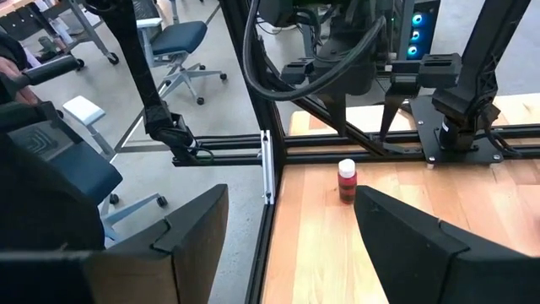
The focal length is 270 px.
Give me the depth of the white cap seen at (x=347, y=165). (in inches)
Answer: That's 18.4 in.
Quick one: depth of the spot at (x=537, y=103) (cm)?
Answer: Depth: 58.7 cm.
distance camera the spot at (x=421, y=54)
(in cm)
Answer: The camera is 208.2 cm from the spot at (x=421, y=54).
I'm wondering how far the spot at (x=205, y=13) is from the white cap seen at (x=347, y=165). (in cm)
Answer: 438.3 cm
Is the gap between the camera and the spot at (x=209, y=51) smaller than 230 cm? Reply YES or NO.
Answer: NO
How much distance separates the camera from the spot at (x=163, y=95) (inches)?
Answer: The camera is 106.4 in from the spot at (x=163, y=95).
